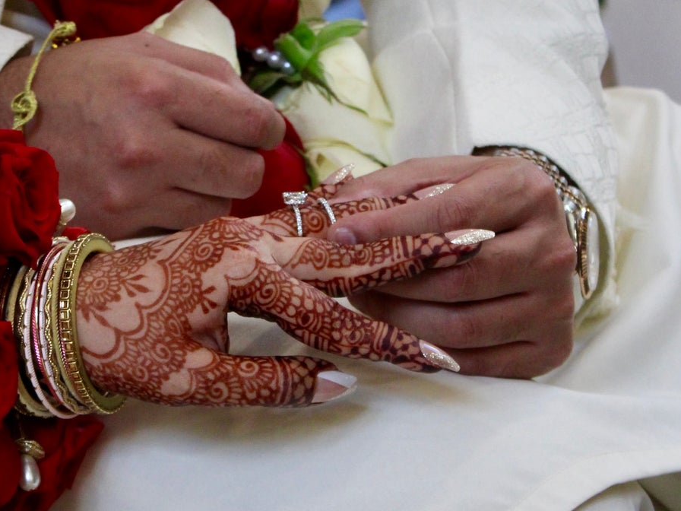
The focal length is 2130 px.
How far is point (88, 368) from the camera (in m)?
0.852
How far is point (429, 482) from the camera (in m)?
0.857
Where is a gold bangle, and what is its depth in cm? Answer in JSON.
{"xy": [70, 326], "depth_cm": 84.0}
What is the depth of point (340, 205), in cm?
88.8
